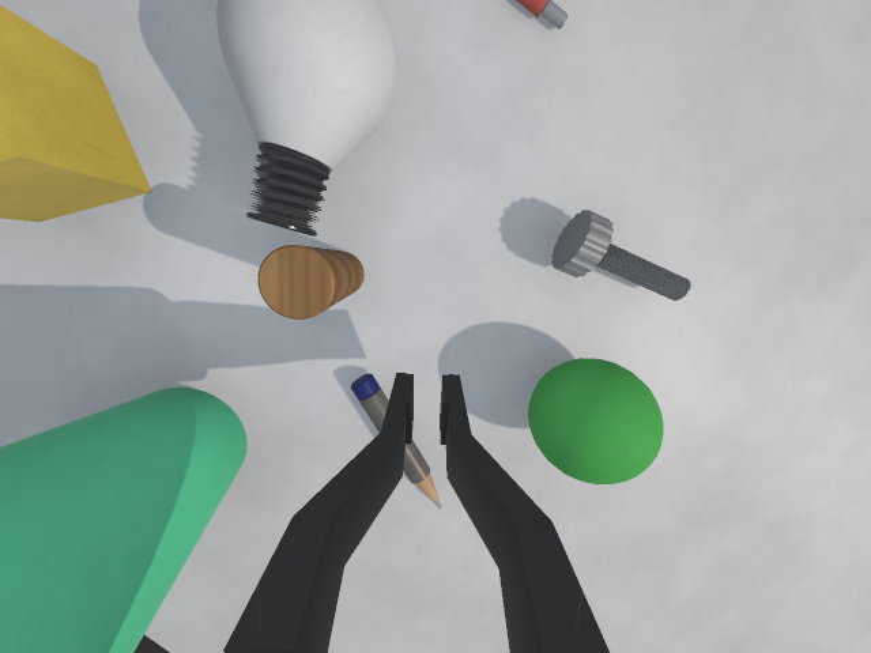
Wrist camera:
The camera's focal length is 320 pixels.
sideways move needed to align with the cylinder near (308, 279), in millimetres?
Left by 33 mm
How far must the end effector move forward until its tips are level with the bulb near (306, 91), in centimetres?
2.5 cm
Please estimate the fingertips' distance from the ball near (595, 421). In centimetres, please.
6.7 cm
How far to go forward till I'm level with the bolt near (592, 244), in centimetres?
3.9 cm
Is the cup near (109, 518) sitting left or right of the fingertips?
Left
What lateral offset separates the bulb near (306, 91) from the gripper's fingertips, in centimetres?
Left by 3.6 cm
